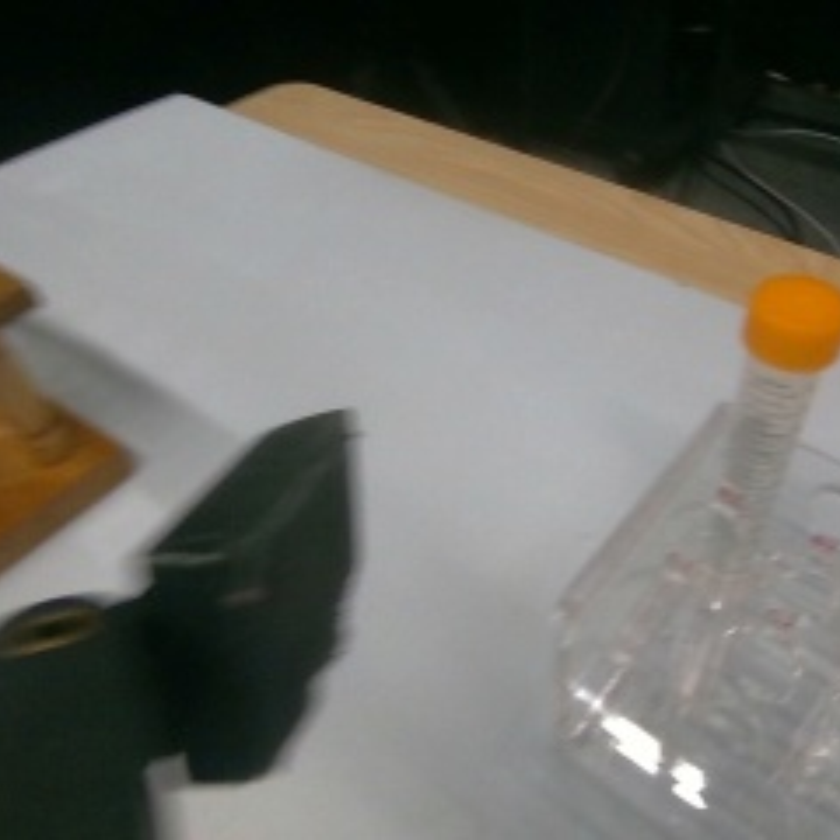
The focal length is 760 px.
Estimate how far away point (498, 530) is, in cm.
26.7
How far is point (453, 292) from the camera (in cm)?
36.6
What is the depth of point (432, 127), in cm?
54.1
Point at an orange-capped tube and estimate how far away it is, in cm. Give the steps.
Position in the image: (792, 323)
Edge pixels: (799, 274), (799, 372)
Size in pixels = 372 - 274 = 98 px
Physical size ≈ 2.1 cm
Depth = focal length * physical size / size in pixels = 760 * 2.1 / 98 = 16.3 cm
